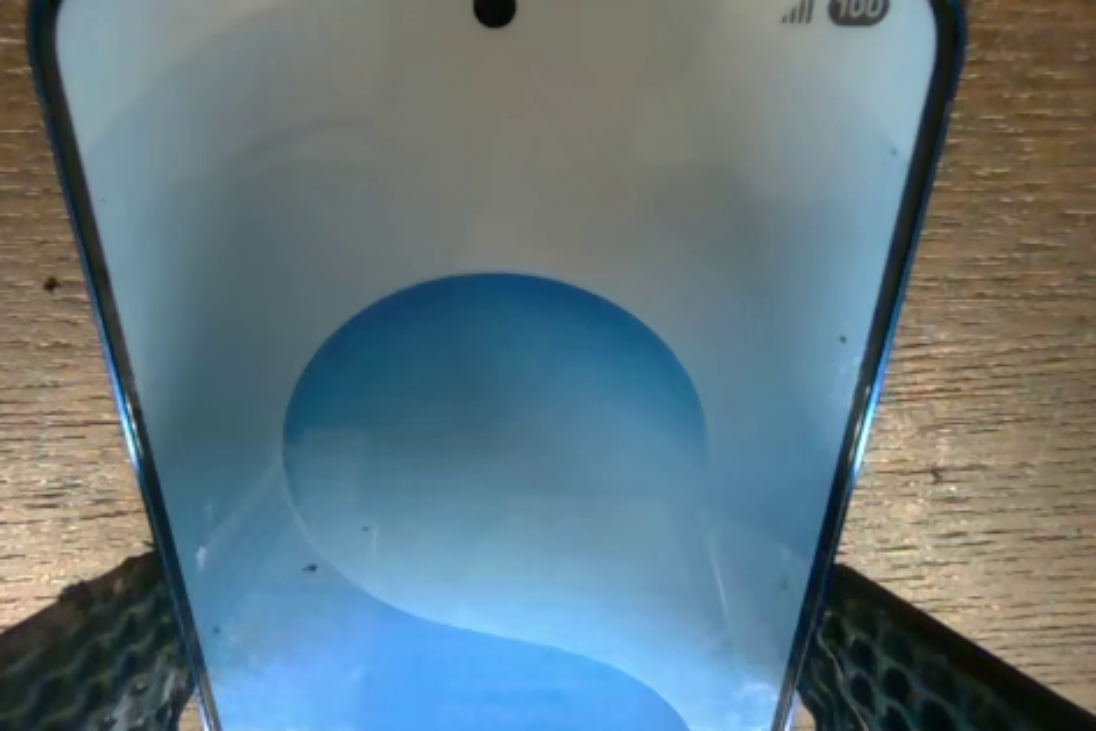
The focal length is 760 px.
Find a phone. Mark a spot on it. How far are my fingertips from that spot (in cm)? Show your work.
Where the fingertips would meet: pixel (502, 597), depth ≈ 9.5 cm
Phone: pixel (495, 177), depth ≈ 6.3 cm
Forward = object depth - fingertip depth = 6.3 - 9.5 = -3.2 cm
Right of the fingertips ≈ 0.0 cm
Down from the fingertips ≈ -4.6 cm
Total distance = √(forward² + right² + down²) = √((-3.2)² + 0.0² + (-4.6)²) = 5.6 cm
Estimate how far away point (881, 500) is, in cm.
9.4
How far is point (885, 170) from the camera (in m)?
0.062
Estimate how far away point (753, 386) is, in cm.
7.1
